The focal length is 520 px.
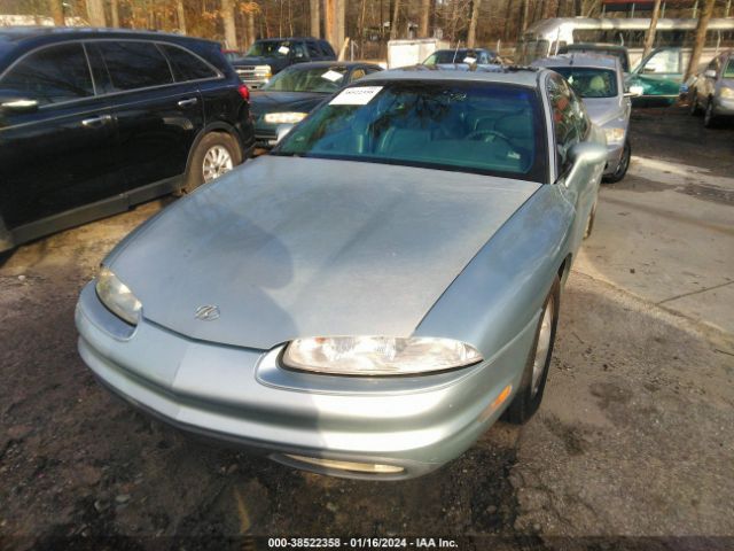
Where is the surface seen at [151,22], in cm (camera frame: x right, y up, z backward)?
(-910, 1070, -2203)

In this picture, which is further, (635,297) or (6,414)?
(635,297)

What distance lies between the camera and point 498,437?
2.30m

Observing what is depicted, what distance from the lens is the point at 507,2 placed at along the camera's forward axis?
41.9m

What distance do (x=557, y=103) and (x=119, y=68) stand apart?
3.65 m

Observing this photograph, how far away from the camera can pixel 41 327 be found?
3.16 metres

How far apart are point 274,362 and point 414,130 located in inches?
73.2

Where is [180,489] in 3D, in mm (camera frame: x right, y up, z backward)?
(-723, -829, -2020)

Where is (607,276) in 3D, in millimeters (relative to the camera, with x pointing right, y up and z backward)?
(1901, -5, -4121)

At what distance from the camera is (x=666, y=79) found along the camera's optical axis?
14.3 m

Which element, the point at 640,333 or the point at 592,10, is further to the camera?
the point at 592,10

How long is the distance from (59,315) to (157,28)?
23.3 m

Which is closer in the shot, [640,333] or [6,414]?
[6,414]

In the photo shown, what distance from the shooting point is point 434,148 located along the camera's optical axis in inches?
114

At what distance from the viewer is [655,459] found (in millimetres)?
2207

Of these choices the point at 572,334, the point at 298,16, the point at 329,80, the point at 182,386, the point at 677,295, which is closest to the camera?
the point at 182,386

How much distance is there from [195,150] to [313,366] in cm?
417

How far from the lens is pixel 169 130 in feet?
15.8

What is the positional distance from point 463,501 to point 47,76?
4.15 m

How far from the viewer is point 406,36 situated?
43406 millimetres

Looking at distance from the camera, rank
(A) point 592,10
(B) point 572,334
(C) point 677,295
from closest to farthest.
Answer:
(B) point 572,334 → (C) point 677,295 → (A) point 592,10

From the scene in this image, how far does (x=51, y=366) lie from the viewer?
2762mm

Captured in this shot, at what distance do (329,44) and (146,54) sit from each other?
1198 cm
